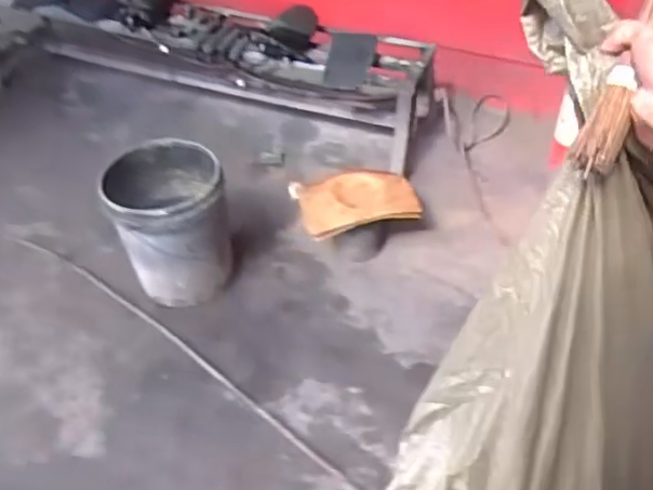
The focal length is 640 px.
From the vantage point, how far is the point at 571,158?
60.4 cm

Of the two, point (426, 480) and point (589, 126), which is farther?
point (426, 480)

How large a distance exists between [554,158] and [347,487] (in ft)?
3.957

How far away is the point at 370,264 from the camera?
6.051ft

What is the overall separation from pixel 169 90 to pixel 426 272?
47.13 inches

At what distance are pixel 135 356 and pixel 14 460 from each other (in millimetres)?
341

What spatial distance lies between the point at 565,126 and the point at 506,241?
43.0 cm

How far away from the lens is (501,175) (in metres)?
2.058

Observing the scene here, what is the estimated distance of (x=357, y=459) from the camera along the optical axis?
1.452 metres

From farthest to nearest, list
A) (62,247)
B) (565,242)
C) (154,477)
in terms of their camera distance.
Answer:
1. (62,247)
2. (154,477)
3. (565,242)

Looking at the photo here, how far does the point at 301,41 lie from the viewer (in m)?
2.008

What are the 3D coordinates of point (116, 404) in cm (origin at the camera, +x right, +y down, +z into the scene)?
(-49.9, 38.1, 155.9)

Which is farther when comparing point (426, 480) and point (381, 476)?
point (381, 476)

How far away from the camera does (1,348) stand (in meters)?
1.724

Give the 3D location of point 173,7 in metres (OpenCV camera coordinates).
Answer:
(-0.484, -0.758, 2.117)

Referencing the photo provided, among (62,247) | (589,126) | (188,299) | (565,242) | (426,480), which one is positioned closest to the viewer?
(589,126)

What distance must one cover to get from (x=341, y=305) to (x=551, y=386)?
95.0 cm

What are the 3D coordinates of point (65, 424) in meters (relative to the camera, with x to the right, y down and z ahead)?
(-0.610, 0.423, 1.541)

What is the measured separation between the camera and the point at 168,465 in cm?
143.1

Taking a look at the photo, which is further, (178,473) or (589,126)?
(178,473)

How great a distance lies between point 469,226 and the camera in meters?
1.904

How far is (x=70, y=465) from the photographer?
1.453 m

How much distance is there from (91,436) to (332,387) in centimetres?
56.7
